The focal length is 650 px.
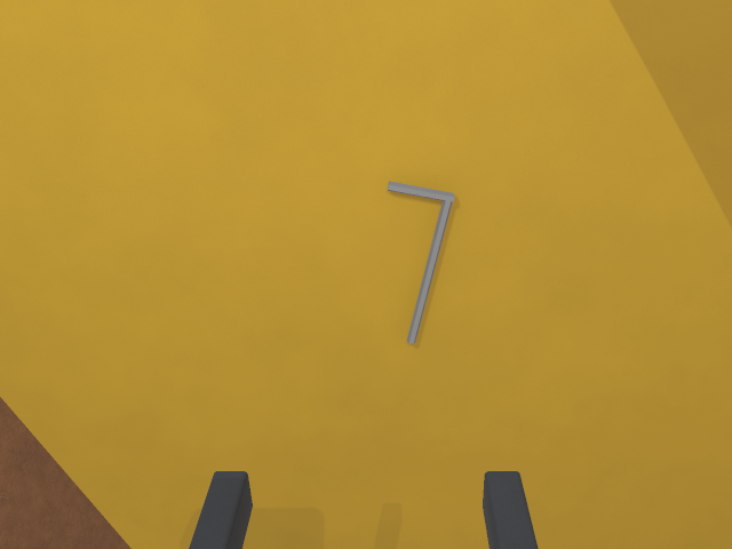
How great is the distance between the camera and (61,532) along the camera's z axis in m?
0.71

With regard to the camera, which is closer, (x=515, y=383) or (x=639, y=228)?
(x=639, y=228)

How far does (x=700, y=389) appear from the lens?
0.32m

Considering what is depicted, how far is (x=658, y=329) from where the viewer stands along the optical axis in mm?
304

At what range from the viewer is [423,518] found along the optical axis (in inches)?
14.38

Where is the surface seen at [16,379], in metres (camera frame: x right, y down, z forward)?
(-0.176, 0.053, 0.329)

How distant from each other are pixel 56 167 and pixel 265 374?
13.4 cm

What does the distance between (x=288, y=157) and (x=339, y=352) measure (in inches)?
3.90

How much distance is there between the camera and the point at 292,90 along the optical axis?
25.9 cm

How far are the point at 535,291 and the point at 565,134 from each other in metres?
0.07

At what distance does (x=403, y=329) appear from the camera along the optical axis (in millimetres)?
309

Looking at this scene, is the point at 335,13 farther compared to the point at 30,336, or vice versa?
the point at 30,336

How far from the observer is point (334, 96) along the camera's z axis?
10.23 inches

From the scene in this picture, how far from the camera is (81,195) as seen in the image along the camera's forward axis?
28.2 centimetres

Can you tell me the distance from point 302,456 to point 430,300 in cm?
11.6

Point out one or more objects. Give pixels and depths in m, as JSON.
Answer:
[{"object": "hex key", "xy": [434, 248], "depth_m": 0.285}]

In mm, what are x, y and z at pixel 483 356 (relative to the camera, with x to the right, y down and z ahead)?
(56, 39, 314)

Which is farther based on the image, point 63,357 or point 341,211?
point 63,357
